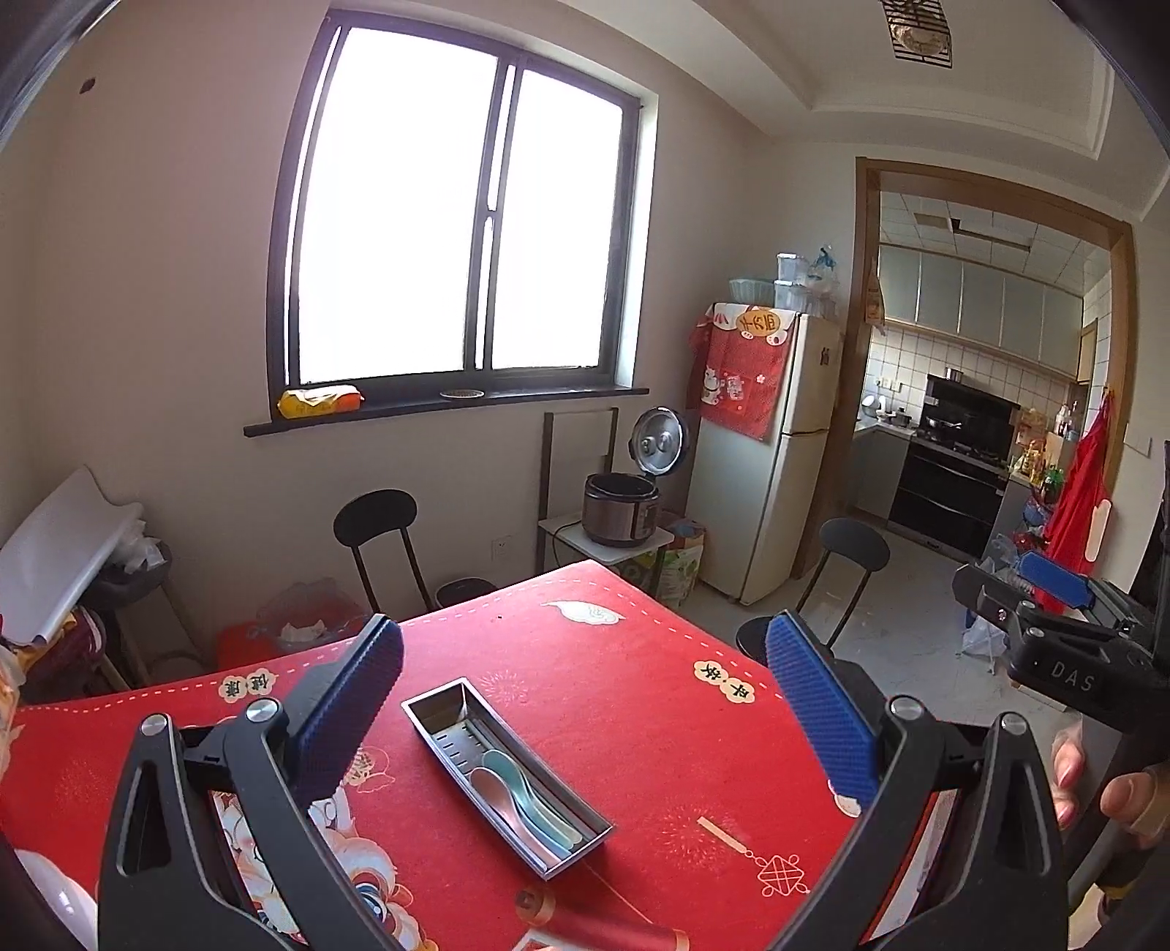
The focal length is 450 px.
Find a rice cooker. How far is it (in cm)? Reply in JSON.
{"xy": [619, 510], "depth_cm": 156.1}
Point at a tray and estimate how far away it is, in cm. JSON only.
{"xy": [453, 718], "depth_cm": 52.3}
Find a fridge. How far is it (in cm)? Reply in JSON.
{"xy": [749, 497], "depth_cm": 192.0}
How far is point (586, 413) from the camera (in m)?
1.787
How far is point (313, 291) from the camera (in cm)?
108.6
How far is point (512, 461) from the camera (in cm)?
162.6
